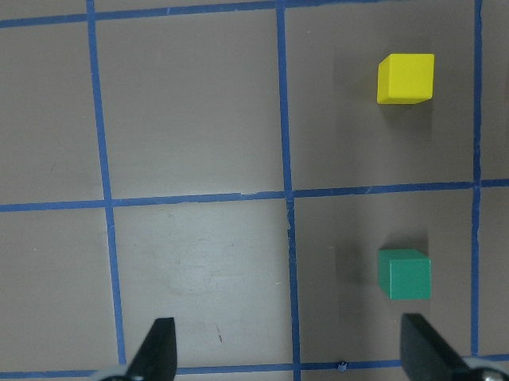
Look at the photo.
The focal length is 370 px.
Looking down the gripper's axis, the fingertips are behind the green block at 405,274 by 27.1 cm.
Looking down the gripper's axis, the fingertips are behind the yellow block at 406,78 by 27.8 cm.
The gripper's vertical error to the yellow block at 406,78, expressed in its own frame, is 15.6 cm up.
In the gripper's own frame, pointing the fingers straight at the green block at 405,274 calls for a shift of 16.1 cm to the right and 7.1 cm down.
